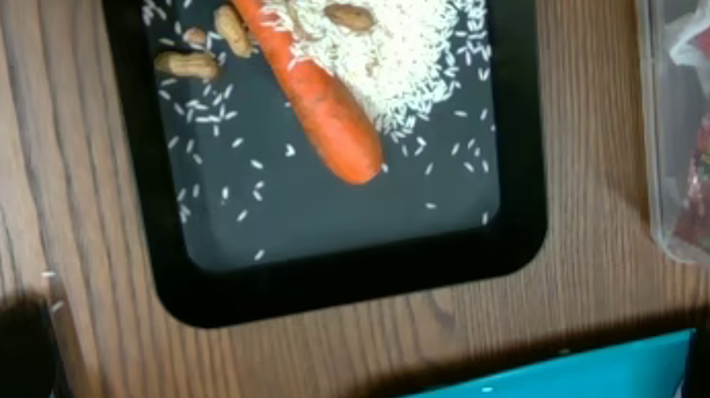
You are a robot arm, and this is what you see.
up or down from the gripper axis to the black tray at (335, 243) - down
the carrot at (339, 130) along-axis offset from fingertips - 20.4 centimeters
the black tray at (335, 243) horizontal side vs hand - left
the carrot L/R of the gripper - left
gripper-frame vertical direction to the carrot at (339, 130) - down
